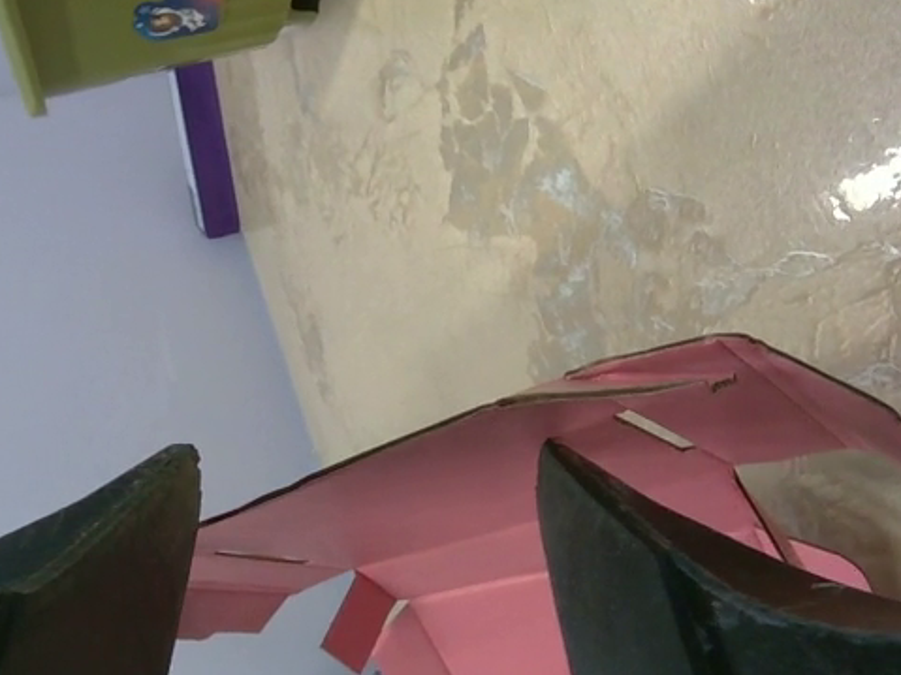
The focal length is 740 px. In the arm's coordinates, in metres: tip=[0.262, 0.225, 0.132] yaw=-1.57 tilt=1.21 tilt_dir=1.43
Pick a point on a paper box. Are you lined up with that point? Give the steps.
Paper box: at (427, 514)
Spot straight below the gripper: (812, 329)
Offset right in the image ≈ -0.014 m
Offset up in the image ≈ -0.046 m
Image right, in the arm's axes = (cos(yaw), sin(yaw)) = (cos(-1.57), sin(-1.57)) = (0.001, -1.000)
Image up, in the arm's axes = (-sin(yaw), cos(yaw)) = (1.000, 0.001)
Move = offset right × image right + offset up × image up = -0.014 × (0.001, -1.000) + (-0.046) × (1.000, 0.001) = (-0.046, 0.014) m
Goal = tip + move = (0.262, 0.225) + (-0.046, 0.014) = (0.216, 0.239) m
Distance to move = √((-0.046)² + 0.014²) = 0.048 m
Lined up (within 0.02 m)? 0.048 ≥ 0.02, so no
